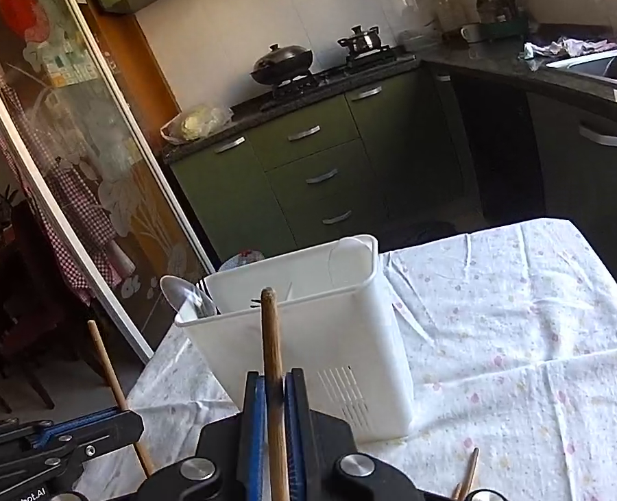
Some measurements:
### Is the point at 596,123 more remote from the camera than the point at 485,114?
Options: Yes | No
No

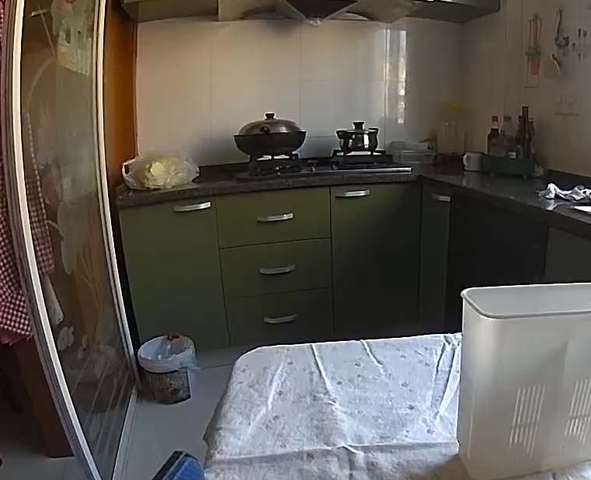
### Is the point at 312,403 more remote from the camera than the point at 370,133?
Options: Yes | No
No

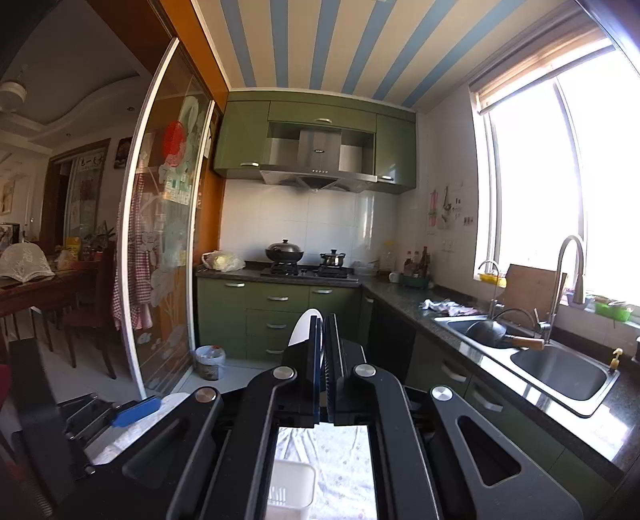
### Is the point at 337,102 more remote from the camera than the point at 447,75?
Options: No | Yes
Yes

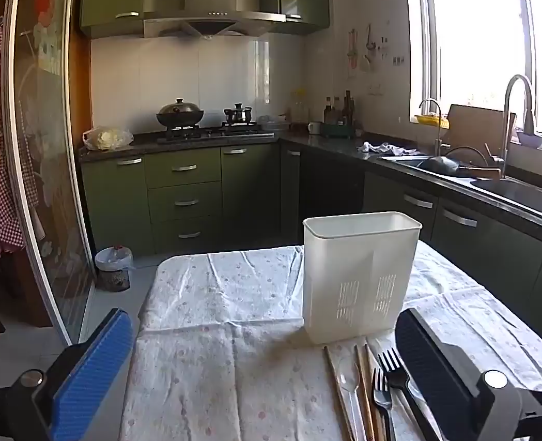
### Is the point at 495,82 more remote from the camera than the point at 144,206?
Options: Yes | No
No

